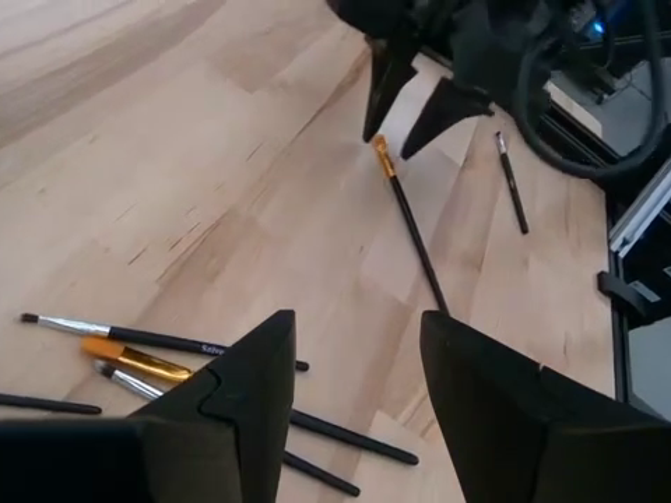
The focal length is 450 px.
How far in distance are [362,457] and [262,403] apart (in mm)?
193

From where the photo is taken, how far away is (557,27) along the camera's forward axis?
27.9 cm

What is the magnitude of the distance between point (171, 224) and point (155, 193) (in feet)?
0.073

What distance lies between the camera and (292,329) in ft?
0.330

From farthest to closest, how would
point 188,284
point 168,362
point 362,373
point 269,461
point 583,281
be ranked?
point 583,281
point 362,373
point 188,284
point 168,362
point 269,461

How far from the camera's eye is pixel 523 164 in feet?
1.670

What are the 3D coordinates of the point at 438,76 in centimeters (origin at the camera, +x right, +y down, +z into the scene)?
(11.7, -20.1, 52.3)

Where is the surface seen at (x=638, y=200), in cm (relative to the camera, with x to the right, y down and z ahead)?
(34.2, -5.8, 52.1)

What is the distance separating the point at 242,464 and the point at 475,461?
42 millimetres

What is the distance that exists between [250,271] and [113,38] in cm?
19.9

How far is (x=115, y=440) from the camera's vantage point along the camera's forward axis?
3.4 cm

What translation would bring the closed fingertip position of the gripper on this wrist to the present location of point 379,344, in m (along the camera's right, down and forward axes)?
(0.021, 0.039, 0.177)

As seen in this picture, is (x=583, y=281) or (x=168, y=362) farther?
(x=583, y=281)

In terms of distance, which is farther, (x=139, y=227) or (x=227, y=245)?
(x=227, y=245)

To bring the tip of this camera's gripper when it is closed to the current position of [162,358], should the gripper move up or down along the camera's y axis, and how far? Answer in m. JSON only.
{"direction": "down", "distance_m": 0.033}

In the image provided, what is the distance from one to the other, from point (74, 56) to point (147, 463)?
0.329 m

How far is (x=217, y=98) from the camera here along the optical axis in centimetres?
33.1

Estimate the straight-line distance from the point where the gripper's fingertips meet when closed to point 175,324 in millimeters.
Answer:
151

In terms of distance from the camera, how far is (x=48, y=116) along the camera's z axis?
257mm

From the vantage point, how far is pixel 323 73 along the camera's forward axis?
1.359 feet

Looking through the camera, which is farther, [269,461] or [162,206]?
[162,206]

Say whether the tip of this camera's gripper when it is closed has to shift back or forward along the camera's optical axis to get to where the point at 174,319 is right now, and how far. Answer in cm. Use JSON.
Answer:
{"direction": "forward", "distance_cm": 12.2}

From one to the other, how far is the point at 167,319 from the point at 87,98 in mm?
154

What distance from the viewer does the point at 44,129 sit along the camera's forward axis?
25.1 centimetres

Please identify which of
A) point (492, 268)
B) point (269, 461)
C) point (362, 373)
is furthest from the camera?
point (492, 268)

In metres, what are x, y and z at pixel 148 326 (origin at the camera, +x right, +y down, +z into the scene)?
(-0.094, 0.038, 0.223)

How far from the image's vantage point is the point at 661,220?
57.1cm
